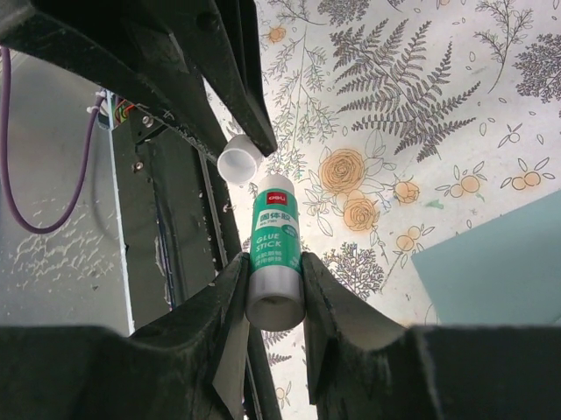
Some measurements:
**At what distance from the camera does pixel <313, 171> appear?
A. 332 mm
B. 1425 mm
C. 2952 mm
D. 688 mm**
A

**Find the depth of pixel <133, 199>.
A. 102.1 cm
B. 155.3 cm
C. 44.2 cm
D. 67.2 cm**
C

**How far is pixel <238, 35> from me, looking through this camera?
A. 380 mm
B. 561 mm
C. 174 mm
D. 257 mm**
C

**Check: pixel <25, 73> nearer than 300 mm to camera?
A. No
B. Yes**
A

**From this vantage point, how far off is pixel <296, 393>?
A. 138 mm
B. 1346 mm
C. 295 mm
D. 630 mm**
C

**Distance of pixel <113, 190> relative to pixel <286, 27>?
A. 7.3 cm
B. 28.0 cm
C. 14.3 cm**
B

